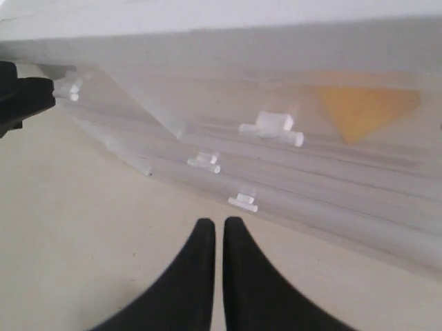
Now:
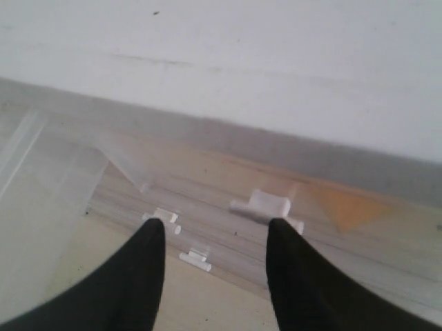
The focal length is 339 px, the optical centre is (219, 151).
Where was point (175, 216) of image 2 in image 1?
[213, 156]
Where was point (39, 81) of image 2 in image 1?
[75, 35]
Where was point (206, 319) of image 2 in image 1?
hidden
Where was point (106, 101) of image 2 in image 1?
[122, 37]
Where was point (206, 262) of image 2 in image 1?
[253, 204]
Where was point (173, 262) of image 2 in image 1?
[226, 209]
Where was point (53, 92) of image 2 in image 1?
[86, 42]
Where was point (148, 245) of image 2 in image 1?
on the gripper
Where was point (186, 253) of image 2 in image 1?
[235, 197]
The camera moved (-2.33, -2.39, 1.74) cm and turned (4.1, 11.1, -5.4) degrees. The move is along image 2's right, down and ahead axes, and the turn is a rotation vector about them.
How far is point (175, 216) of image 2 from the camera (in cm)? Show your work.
In image 1: (213, 156)
Lens distortion: small
Corrected for the turn = (213, 156) rotated by (-4.1, -11.1, 5.4) degrees = (145, 177)
Shift in y = 177 − 216 = -39 px
Pixels from centre = 177 − 151 = 26 px
Depth = (focal length × move down − pixels from centre × move ahead) ÷ shift = (339 × (-2.39) − 26 × 1.74) ÷ (-39) = (-810.21 − 45.24) ÷ (-39) = -855.45 ÷ (-39) = 21.9 cm
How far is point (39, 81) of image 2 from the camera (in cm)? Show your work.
In image 1: (75, 35)
Lens distortion: small
Corrected for the turn = (75, 35) rotated by (-4.1, -11.1, 5.4) degrees = (6, 34)
Shift in y = 34 − 81 = -47 px
Pixels from centre = 34 − 151 = -117 px
Depth = (focal length × move down − pixels from centre × move ahead) ÷ shift = (339 × (-2.39) − (-117) × 1.74) ÷ (-47) = (-810.21 − (-203.58)) ÷ (-47) = -606.63 ÷ (-47) = 12.9 cm
